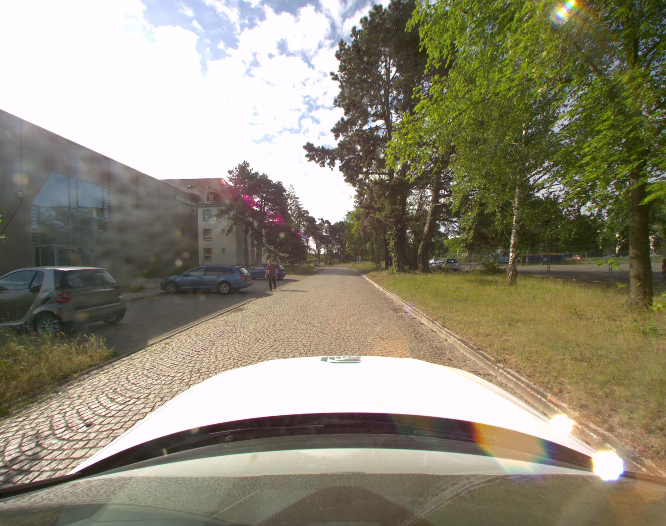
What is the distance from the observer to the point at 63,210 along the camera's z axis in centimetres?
1691

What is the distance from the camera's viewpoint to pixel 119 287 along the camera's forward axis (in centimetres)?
671

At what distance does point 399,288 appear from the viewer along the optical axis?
11229 mm

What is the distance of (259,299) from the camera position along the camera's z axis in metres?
10.8

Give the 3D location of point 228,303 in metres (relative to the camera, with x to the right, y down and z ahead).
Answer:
(-4.31, 1.65, 9.85)

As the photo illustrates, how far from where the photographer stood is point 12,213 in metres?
3.91

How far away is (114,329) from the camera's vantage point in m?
6.10

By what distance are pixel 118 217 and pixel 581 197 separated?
2890cm

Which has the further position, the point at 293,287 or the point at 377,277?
the point at 377,277

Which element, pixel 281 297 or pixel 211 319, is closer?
pixel 211 319

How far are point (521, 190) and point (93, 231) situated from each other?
19160 millimetres

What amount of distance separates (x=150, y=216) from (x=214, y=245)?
2033 cm

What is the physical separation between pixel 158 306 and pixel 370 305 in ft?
25.3

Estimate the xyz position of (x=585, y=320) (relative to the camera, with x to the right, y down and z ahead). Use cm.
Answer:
(448, 105, 451)

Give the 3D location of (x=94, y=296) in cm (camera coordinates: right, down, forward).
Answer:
(-580, 82, 593)

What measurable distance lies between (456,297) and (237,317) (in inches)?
263

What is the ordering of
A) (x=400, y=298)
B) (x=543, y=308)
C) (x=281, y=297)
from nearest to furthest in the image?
(x=543, y=308)
(x=400, y=298)
(x=281, y=297)

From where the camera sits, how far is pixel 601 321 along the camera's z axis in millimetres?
4585

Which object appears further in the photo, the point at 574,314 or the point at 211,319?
the point at 211,319

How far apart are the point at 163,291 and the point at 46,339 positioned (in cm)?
1080

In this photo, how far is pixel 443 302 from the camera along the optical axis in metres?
7.06

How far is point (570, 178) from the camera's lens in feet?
15.2

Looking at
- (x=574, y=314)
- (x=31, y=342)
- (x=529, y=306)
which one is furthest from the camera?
(x=529, y=306)
